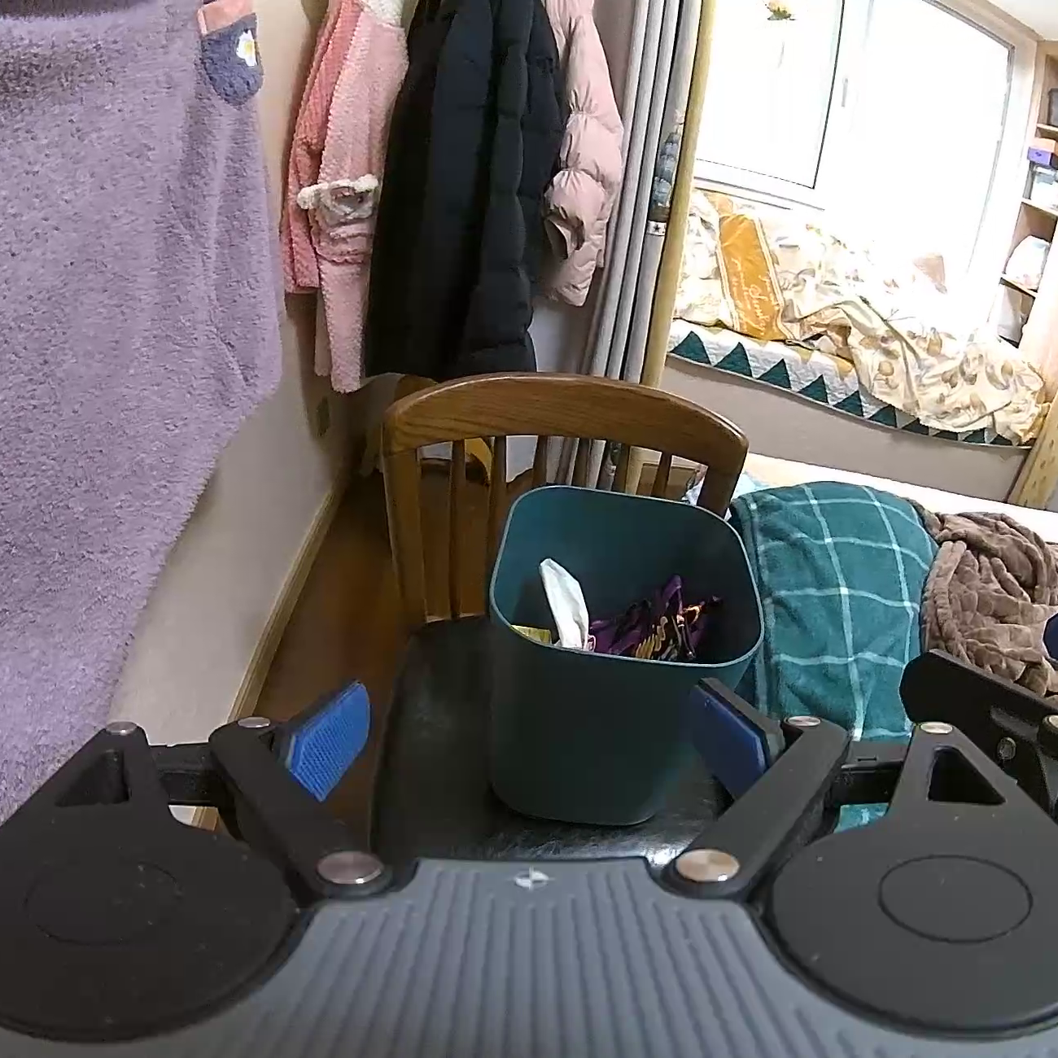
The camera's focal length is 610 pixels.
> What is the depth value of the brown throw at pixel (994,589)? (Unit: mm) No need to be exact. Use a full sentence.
From the lens, the brown throw at pixel (994,589) is about 703 mm away.
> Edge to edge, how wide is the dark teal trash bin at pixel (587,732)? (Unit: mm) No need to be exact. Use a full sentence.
From the image, the width of the dark teal trash bin at pixel (587,732) is estimated at 187 mm.
